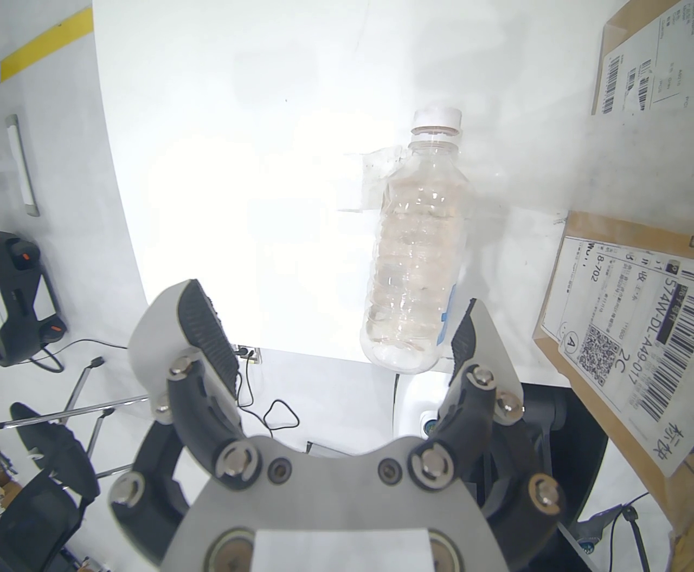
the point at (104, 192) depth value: 102.4 cm.
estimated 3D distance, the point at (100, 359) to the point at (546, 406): 200.8 cm.
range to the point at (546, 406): 60.4 cm.
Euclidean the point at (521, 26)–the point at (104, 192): 141.7 cm.
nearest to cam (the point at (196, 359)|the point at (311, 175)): The point at (196, 359).
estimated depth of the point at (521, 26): 15.5 cm.
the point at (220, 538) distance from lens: 4.5 cm.
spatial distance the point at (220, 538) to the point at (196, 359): 6.0 cm.
